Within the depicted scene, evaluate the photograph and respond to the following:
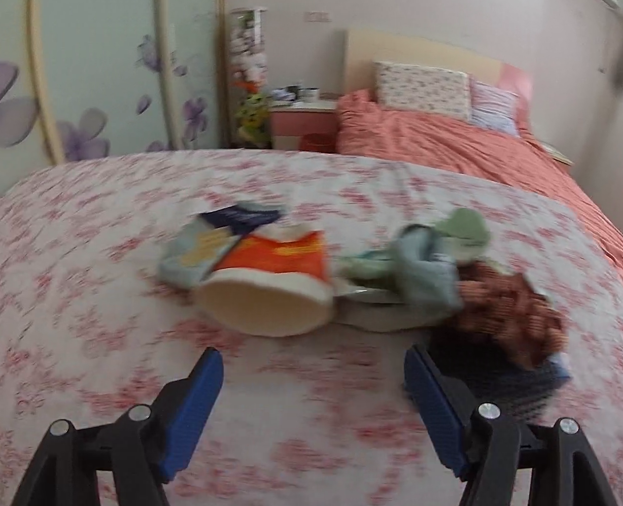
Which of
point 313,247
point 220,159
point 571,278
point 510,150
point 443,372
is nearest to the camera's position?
point 443,372

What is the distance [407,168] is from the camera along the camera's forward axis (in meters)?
0.419

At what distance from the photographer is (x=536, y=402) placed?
150 mm

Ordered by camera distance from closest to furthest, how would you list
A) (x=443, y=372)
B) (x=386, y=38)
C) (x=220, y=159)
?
(x=443, y=372), (x=220, y=159), (x=386, y=38)

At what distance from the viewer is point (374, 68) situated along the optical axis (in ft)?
6.008

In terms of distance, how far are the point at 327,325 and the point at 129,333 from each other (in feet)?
0.487

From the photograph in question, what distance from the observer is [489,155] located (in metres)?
1.355

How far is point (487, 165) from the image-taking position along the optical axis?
1.224 metres

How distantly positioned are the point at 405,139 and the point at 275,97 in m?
1.010

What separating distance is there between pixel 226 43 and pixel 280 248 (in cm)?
227.2

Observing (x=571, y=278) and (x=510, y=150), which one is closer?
(x=571, y=278)

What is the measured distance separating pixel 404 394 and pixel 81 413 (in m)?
0.219

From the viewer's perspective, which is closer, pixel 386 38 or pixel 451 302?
pixel 451 302

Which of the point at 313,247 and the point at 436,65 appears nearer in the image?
the point at 313,247

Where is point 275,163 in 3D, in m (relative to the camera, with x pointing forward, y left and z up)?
(0.412, 0.051, 0.126)

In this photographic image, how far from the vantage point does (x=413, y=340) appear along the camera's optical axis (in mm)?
198

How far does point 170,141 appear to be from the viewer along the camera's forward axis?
147.2cm

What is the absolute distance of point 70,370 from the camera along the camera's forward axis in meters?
0.162

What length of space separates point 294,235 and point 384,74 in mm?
1970

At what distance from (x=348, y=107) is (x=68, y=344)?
1.837 m

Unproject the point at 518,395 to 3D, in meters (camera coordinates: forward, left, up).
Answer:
(0.150, -0.138, -0.092)

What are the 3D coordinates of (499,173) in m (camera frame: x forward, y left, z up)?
(1.180, -0.865, 0.387)

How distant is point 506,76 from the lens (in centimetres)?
170.6
